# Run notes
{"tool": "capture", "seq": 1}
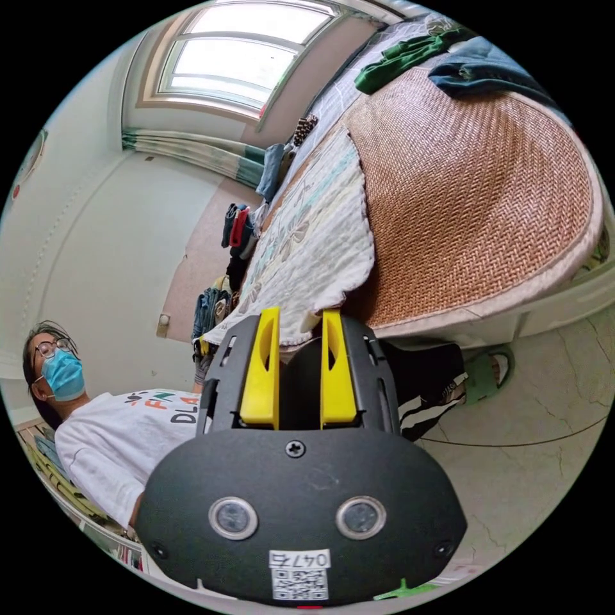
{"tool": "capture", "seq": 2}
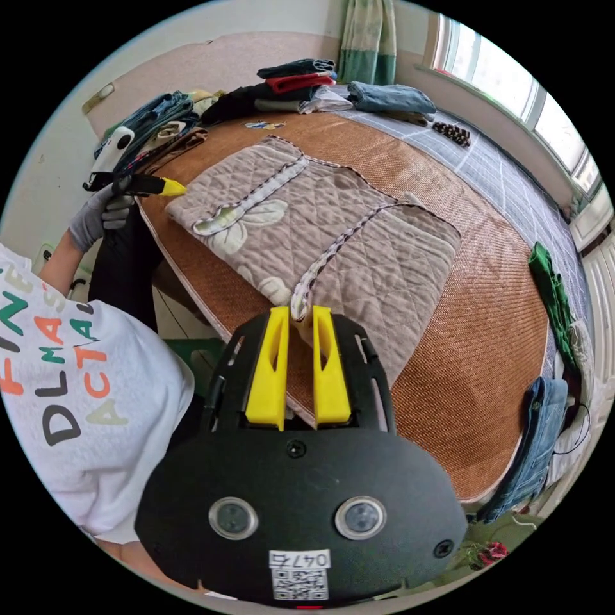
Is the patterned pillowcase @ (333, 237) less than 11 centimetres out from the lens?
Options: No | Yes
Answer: No
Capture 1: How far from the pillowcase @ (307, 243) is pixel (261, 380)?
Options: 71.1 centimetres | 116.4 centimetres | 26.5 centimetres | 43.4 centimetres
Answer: 26.5 centimetres
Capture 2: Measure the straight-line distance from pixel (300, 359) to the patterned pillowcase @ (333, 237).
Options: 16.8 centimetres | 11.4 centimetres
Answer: 16.8 centimetres
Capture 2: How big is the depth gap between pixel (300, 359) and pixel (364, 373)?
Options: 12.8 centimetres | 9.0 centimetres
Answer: 12.8 centimetres
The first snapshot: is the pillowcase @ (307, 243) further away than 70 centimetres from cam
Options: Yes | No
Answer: No
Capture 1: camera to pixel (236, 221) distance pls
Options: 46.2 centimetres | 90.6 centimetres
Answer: 90.6 centimetres
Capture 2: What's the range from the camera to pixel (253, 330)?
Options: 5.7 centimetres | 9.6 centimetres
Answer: 9.6 centimetres
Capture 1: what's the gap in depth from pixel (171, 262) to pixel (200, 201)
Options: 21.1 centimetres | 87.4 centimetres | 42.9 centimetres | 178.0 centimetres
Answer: 21.1 centimetres
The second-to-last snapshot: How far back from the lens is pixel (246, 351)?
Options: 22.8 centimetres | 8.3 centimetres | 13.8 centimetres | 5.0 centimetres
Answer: 8.3 centimetres
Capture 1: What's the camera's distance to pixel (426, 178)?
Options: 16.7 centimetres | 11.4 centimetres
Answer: 11.4 centimetres
